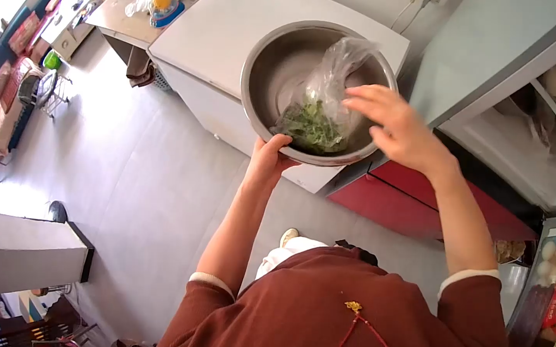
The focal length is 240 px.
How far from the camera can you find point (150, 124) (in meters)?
1.503

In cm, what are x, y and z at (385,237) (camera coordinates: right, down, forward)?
(75.1, 46.2, 152.3)

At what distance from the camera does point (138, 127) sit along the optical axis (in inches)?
59.44

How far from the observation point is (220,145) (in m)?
1.459

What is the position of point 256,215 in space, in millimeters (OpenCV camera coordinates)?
(-38, 73, 411)

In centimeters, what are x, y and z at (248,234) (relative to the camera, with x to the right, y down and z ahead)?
(-5.3, 10.6, 40.6)

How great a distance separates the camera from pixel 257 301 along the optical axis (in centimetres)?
24.4

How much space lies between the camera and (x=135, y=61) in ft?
3.753

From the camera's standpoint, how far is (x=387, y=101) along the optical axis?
27.6 centimetres

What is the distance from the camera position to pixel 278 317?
20.1 cm

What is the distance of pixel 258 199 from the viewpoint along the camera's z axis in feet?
1.333

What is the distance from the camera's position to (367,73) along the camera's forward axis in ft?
1.743
